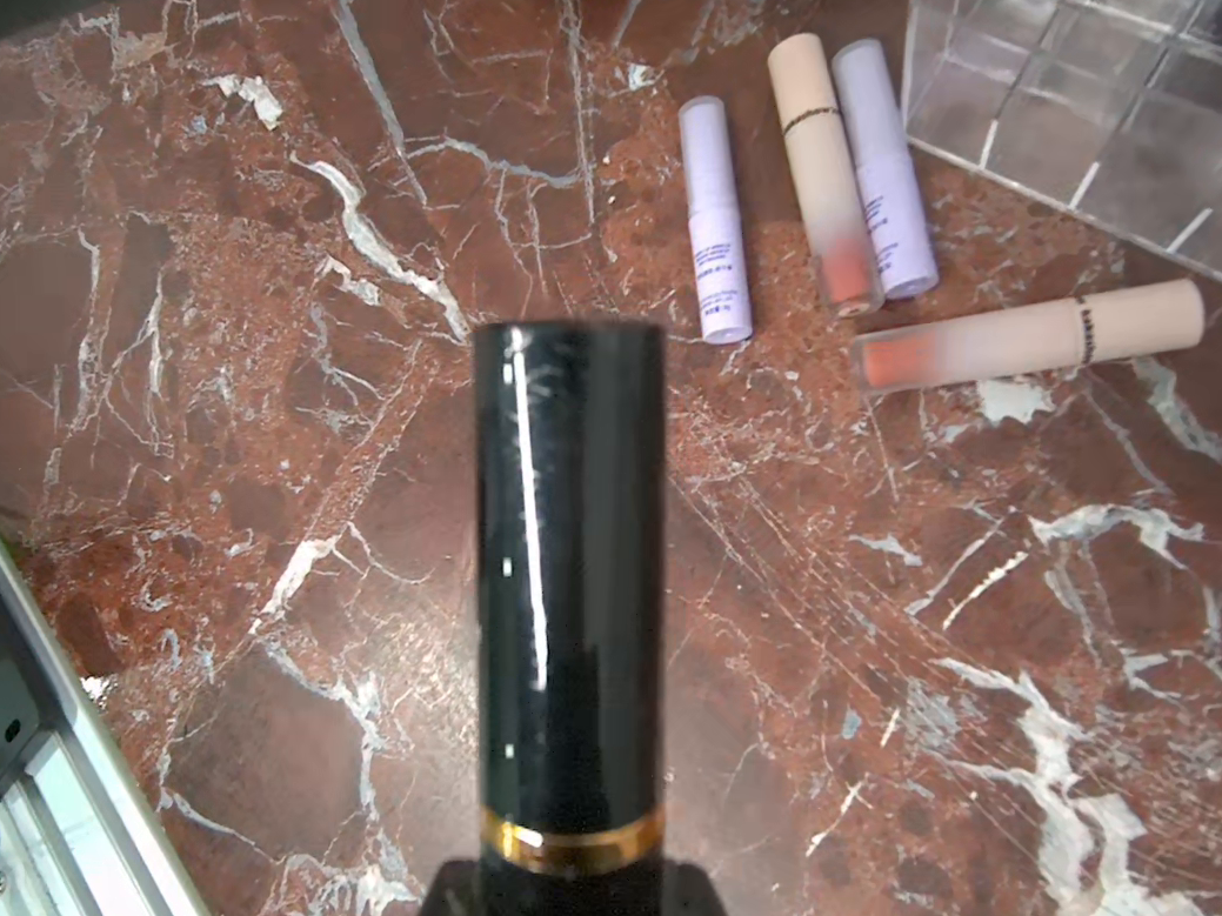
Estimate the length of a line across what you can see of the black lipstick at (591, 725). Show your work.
Physical span ≈ 1.9 cm
Edge pixels: (478, 726), (661, 725)
Apparent span = √((661 − 478)² + (726 − 725)²) = 183 px
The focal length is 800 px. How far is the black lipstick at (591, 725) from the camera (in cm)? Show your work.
Distance = focal length × physical span ÷ apparent span = 800 × 1.9 ÷ 183 = 8.3 cm
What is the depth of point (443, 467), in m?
0.313
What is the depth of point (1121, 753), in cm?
22.6
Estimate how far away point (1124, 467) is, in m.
0.235
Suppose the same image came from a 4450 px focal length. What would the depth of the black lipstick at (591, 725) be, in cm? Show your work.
Distance = focal length × physical span ÷ apparent span = 4450 × 1.9 ÷ 183 = 46.2 cm
